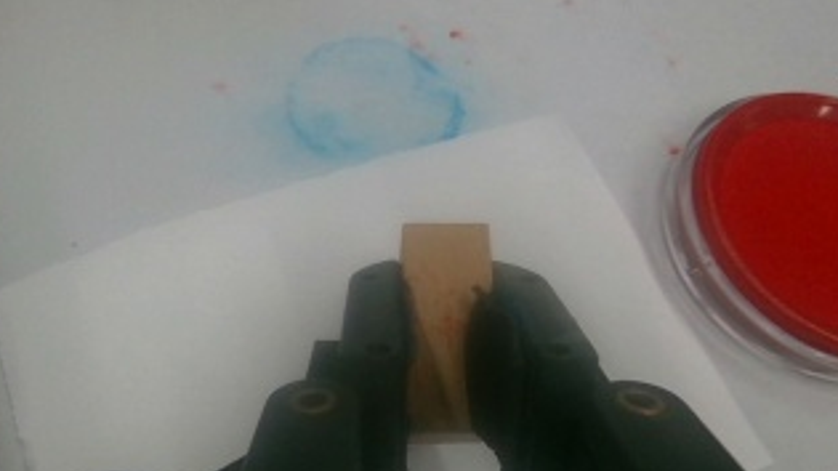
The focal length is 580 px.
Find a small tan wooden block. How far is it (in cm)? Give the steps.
Position in the image: (445, 317)
Opposite edges: (446, 224), (446, 435)
Apparent span = 435 - 224 = 211 px
True span ≈ 3.7 cm
Distance from the camera = focal length * true span / apparent span = 580 * 3.7 / 211 = 10.2 cm
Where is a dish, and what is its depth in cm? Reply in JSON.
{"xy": [826, 227], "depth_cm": 14.2}
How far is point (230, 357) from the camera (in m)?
0.13
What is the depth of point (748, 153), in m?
0.15
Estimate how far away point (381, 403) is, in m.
0.08
